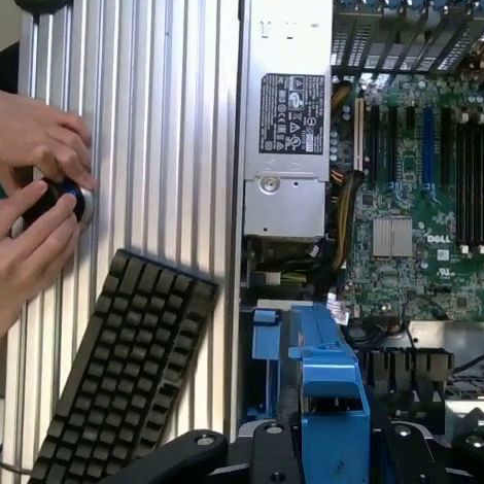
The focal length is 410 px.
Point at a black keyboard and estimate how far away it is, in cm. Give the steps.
Pixel: (153, 308)
Edges: (73, 364), (174, 402)
Size in pixels = sqrt((174 - 73)**2 + (402 - 364)**2) = 108 px
True size ~ 12.0 cm
Distance from the camera = focal length * true size / size in pixels = 410 * 12.0 / 108 = 45.6 cm
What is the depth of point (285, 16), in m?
0.322
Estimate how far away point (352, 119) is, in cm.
46.7
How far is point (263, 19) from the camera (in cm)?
32.2
